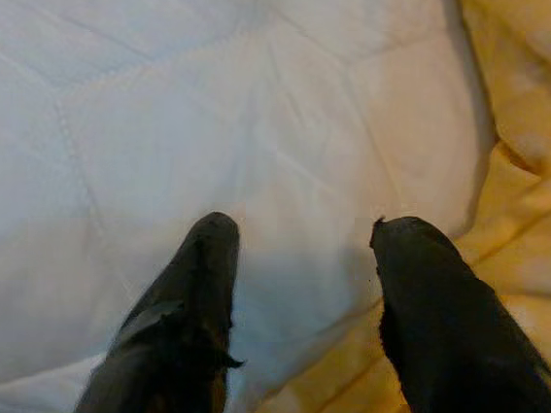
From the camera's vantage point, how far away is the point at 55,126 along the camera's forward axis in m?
0.125

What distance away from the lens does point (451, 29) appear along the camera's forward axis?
0.173 metres

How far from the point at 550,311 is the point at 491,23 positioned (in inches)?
4.41

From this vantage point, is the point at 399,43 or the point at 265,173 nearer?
the point at 265,173

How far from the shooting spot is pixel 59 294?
0.416 feet

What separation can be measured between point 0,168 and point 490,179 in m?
0.173

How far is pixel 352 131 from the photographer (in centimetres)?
15.1

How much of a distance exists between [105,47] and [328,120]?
0.083 m

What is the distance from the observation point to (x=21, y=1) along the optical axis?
12.7cm

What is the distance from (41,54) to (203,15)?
0.186 ft

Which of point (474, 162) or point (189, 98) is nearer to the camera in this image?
point (189, 98)

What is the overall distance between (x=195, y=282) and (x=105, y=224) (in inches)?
2.56

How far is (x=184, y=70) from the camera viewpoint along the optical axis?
0.137 meters

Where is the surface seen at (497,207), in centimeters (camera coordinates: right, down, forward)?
(8.0, 0.0, 14.1)

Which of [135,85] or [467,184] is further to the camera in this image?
[467,184]

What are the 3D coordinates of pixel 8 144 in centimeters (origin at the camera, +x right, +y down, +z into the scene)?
(-8.3, -1.9, 12.2)

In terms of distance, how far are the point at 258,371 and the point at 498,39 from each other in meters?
0.156

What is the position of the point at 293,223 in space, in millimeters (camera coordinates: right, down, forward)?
(6, 6, 140)

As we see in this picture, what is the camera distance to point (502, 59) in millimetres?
149

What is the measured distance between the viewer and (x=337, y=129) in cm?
14.9

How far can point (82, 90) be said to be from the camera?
0.420 ft
